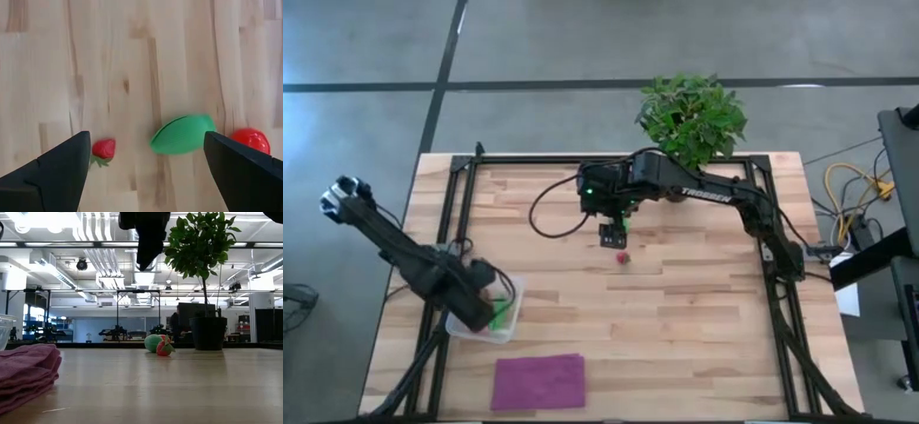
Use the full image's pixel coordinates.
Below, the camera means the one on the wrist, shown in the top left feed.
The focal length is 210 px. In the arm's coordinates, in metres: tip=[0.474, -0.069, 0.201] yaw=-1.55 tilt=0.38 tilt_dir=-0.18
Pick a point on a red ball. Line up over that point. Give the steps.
Red ball: pixel (250, 139)
Going straight down, the gripper lands at: (129, 118)
Offset right in the picture ≈ 0.167 m
Offset up in the picture ≈ -0.029 m
Picture right, in the arm's axes = (cos(yaw), sin(yaw)) = (cos(-1.55), sin(-1.55)) = (0.021, -1.000)
Picture up, in the arm's axes = (-sin(yaw), cos(yaw)) = (1.000, 0.021)
Move = offset right × picture right + offset up × picture up = 0.167 × (0.021, -1.000) + (-0.029) × (1.000, 0.021) = (-0.025, -0.168) m
Target = tip + move = (0.474, -0.069) + (-0.025, -0.168) = (0.449, -0.237) m
Distance to move = √((-0.025)² + (-0.168)²) = 0.170 m
Lined up before the move (within 0.02 m)? 0.170 ≥ 0.02, so no
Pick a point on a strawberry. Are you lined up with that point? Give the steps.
Strawberry: pixel (103, 149)
Going straight down, the gripper lands at: (129, 118)
Offset right in the picture ≈ -0.037 m
Offset up in the picture ≈ -0.040 m
Picture right, in the arm's axes = (cos(yaw), sin(yaw)) = (cos(-1.55), sin(-1.55)) = (0.021, -1.000)
Picture up, in the arm's axes = (-sin(yaw), cos(yaw)) = (1.000, 0.021)
Move = offset right × picture right + offset up × picture up = -0.037 × (0.021, -1.000) + (-0.040) × (1.000, 0.021) = (-0.041, 0.036) m
Target = tip + move = (0.474, -0.069) + (-0.041, 0.036) = (0.433, -0.033) m
Distance to move = √((-0.041)² + 0.036²) = 0.055 m
Lined up (within 0.02 m)? 0.055 ≥ 0.02, so no
